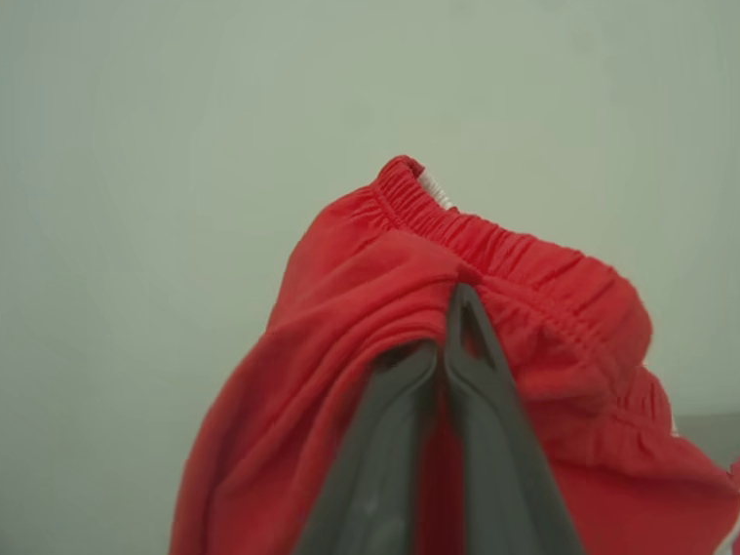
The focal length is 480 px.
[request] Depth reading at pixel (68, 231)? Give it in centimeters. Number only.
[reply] 73.1
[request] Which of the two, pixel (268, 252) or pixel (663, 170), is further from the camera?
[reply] pixel (268, 252)
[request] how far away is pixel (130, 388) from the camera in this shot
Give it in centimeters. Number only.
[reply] 79.7
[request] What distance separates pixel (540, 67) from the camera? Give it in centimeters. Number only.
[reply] 49.8
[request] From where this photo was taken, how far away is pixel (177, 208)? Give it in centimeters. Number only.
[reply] 67.6
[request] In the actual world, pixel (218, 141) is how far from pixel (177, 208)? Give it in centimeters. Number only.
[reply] 10.9
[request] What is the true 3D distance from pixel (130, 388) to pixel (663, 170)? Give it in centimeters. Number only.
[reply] 81.2
